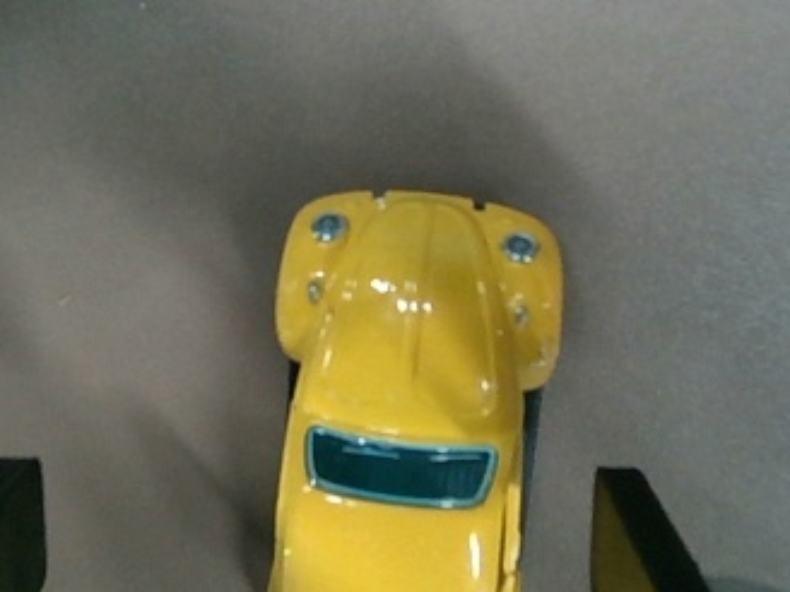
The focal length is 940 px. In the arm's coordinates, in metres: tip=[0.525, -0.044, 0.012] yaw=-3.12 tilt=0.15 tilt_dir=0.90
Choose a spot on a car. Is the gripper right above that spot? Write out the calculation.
Car: pixel (408, 482)
Where the gripper would land: (319, 519)
Offset right in the image ≈ 0.016 m
Offset up in the image ≈ 0.015 m
Image right, in the arm's axes = (cos(yaw), sin(yaw)) = (cos(-3.12), sin(-3.12)) = (-1.000, -0.022)
Image up, in the arm's axes = (-sin(yaw), cos(yaw)) = (0.022, -1.000)
Move = offset right · image right + offset up · image up = 0.016 · (-1.000, -0.022) + 0.015 · (0.022, -1.000) = (-0.016, -0.015) m
Goal = tip + move = (0.525, -0.044) + (-0.016, -0.015) = (0.509, -0.059) m
Distance to move = √((-0.016)² + (-0.015)²) = 0.022 m
Lined up (within 0.02 m)? 0.022 ≥ 0.02, so no
